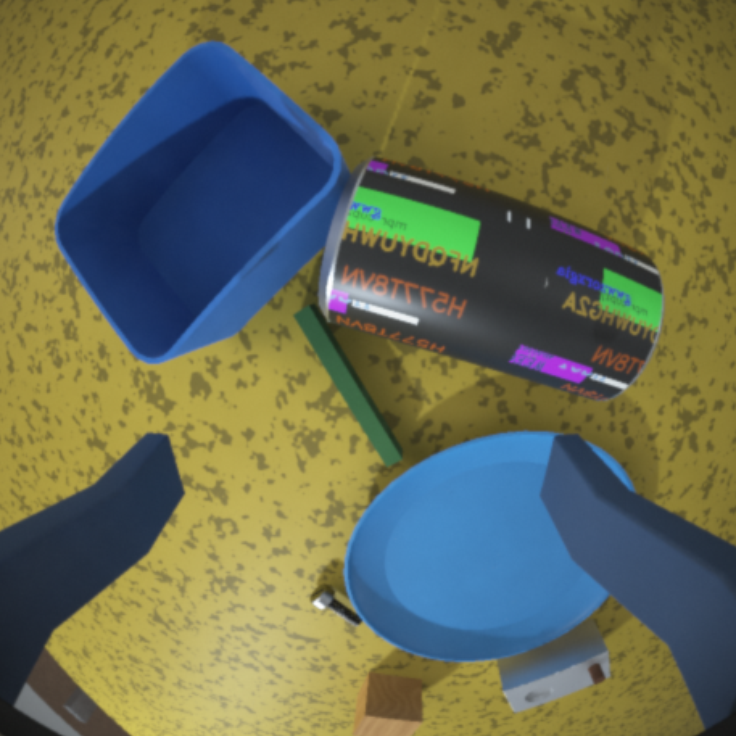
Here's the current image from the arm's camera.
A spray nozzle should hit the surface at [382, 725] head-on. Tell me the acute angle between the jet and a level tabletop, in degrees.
88
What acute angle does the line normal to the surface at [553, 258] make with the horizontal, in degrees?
70
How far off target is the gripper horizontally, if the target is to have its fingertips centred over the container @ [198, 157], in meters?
0.110
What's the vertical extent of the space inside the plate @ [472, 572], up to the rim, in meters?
0.013
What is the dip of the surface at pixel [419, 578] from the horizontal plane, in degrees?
0
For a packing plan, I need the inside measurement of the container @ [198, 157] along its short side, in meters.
0.081
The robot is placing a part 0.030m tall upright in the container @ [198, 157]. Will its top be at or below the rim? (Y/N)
Y
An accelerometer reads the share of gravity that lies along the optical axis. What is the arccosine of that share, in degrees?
13
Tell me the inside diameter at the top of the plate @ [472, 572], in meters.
0.172
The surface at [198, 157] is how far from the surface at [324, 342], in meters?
0.117
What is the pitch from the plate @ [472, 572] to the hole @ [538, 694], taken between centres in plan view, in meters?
0.126
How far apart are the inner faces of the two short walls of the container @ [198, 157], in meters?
0.101
